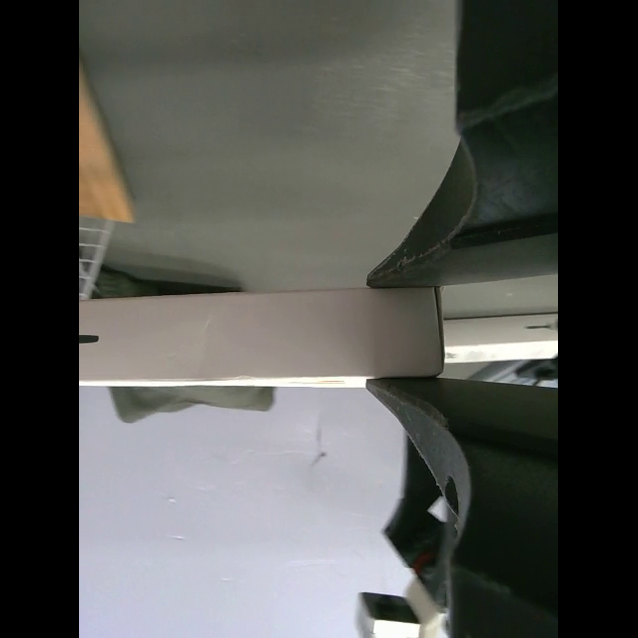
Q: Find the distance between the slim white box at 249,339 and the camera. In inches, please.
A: 5.3
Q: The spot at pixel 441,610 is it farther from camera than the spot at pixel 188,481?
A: No.
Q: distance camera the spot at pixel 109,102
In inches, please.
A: 8.1
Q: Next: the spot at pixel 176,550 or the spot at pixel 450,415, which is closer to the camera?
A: spot at pixel 450,415
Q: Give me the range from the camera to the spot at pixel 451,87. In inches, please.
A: 7.7
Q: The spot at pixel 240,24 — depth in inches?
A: 6.7
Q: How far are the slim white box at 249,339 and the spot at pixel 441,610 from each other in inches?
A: 11.4
